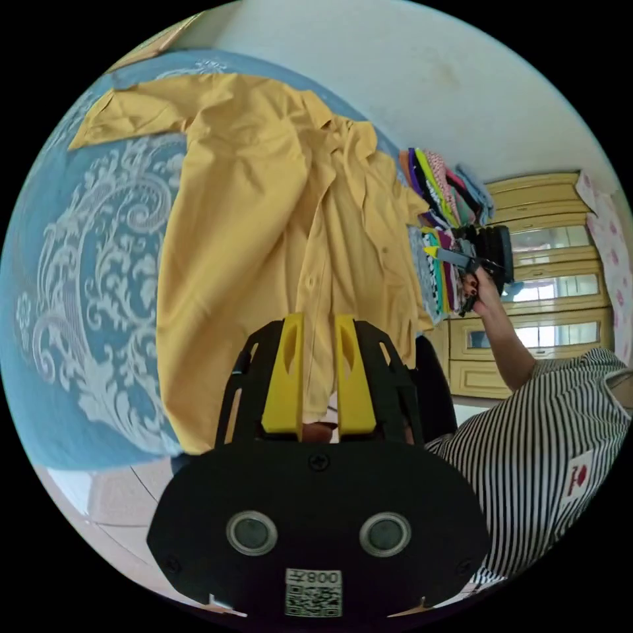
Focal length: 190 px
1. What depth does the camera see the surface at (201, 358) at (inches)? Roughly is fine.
It's roughly 7 in from the lens.
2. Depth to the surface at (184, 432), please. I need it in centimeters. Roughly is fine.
About 14 cm from the camera.
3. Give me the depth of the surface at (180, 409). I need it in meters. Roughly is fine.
About 0.15 m from the camera.
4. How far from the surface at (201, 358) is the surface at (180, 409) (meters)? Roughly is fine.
Roughly 0.06 m.
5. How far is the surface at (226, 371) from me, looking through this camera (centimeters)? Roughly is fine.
It's about 19 cm away.
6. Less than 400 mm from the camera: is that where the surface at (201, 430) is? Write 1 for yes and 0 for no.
1
